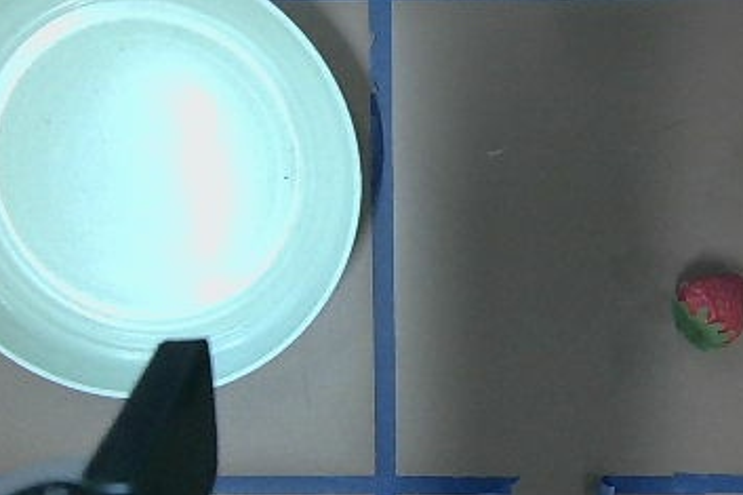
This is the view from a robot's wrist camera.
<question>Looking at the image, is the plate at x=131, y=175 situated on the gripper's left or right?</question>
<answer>Left.</answer>
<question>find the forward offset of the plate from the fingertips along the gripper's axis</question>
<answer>About 27.1 centimeters.</answer>
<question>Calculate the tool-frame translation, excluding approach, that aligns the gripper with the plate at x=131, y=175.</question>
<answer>Left: 15.2 centimeters / down: 4.0 centimeters.</answer>
